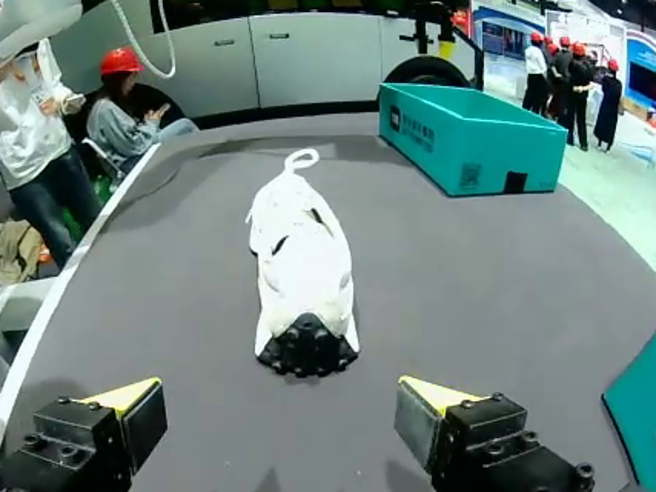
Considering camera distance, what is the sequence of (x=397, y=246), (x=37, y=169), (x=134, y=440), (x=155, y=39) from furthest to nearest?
1. (x=155, y=39)
2. (x=37, y=169)
3. (x=397, y=246)
4. (x=134, y=440)

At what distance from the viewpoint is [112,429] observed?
0.064 metres

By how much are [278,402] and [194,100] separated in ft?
8.683

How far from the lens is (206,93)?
90.47 inches

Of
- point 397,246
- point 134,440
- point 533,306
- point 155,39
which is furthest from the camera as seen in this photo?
point 155,39

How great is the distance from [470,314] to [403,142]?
0.470 meters

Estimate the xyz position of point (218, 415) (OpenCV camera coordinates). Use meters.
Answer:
(-0.086, 0.139, 0.229)

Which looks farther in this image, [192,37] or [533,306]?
[192,37]

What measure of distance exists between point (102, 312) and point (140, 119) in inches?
72.16

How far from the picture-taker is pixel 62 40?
5.285 feet

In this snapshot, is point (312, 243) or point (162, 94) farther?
point (162, 94)

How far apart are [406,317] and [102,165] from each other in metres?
1.855

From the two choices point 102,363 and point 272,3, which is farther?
point 272,3

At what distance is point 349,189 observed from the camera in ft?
1.814

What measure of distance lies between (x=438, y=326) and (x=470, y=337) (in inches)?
1.42

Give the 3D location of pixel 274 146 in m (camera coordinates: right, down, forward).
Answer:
(-0.126, -0.244, 0.765)

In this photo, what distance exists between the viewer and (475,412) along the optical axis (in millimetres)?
73

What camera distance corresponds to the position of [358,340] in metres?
0.298

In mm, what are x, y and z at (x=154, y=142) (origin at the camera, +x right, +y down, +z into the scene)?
(-940, -597, 1562)

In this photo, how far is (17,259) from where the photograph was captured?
1.151 meters

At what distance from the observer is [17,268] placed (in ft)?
3.629

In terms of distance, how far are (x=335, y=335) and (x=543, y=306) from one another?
0.266 meters

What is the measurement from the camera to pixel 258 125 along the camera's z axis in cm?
95.3
